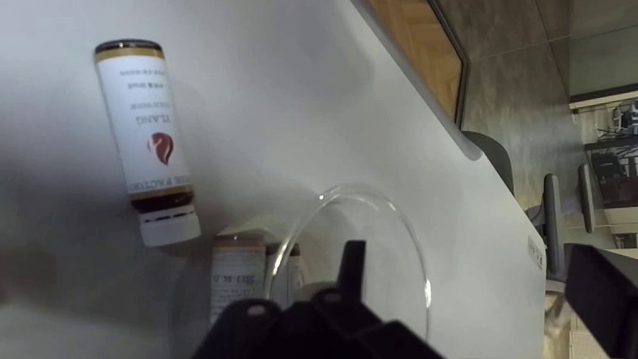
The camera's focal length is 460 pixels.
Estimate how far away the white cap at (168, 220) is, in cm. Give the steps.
True size: about 1.4 cm
Edges: (166, 209), (172, 242)
Apparent size = sqrt((172 - 166)^2 + (242 - 209)^2) = 34 px
Distance from the camera = focal length * true size / apparent size = 460 * 1.4 / 34 = 18.9 cm
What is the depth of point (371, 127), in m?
0.338
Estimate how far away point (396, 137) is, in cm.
37.0
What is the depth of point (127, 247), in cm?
18.2
